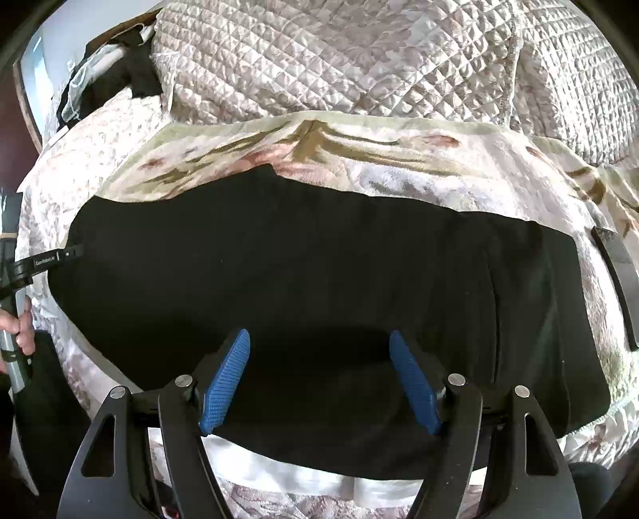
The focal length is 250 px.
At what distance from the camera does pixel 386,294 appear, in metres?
About 0.137 m from the camera.
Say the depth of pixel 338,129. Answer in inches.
I'd estimate 13.4 in.
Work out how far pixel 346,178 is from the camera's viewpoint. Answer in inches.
Maybe 9.7 in.
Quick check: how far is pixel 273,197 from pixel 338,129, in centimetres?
roughly 21.0 cm
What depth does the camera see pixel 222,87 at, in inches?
Around 16.0 in.
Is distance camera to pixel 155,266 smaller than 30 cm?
yes
